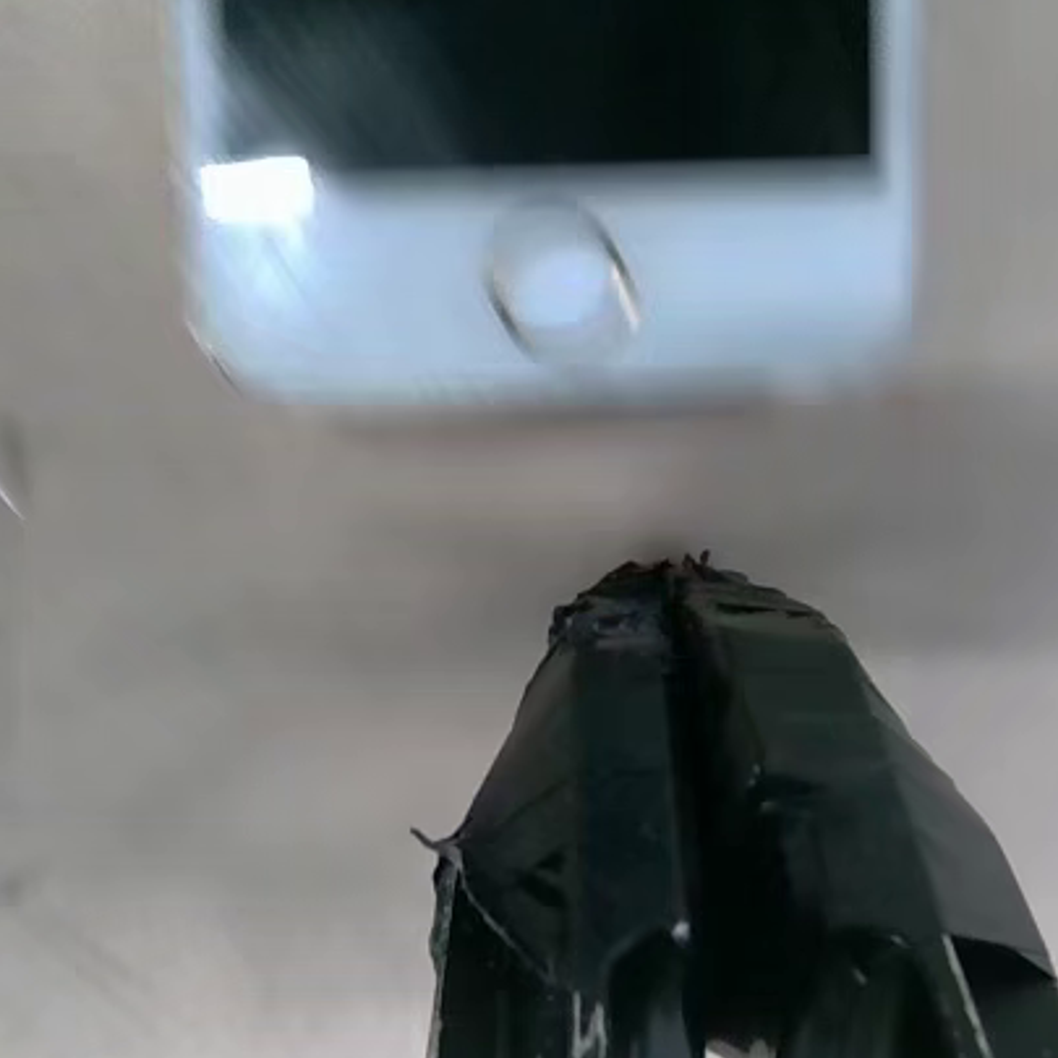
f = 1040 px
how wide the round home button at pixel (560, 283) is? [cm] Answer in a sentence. Width-wise, the round home button at pixel (560, 283) comes in at 1.1 centimeters.
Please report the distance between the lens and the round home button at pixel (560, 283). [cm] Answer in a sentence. In this image, the depth of the round home button at pixel (560, 283) is roughly 8.5 centimeters.
